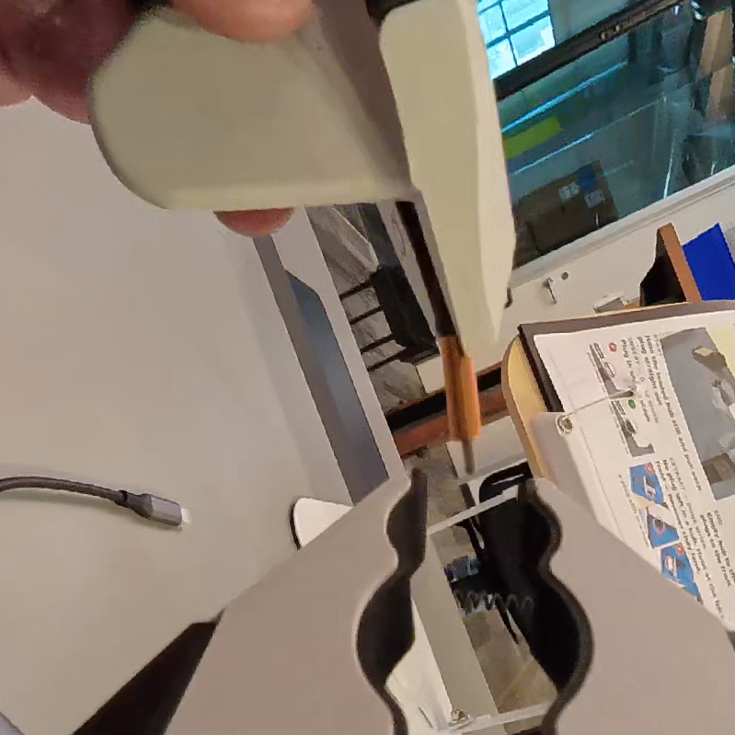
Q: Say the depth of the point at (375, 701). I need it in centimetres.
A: 7.6 centimeters
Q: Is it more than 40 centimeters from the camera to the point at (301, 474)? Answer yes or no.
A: Yes
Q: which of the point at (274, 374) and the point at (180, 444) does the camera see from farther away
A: The point at (274, 374)
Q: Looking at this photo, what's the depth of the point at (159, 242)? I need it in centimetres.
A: 49.4 centimeters
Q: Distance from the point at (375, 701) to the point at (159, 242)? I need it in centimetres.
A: 44.5 centimeters
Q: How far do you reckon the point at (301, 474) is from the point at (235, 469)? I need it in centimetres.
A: 8.7 centimeters
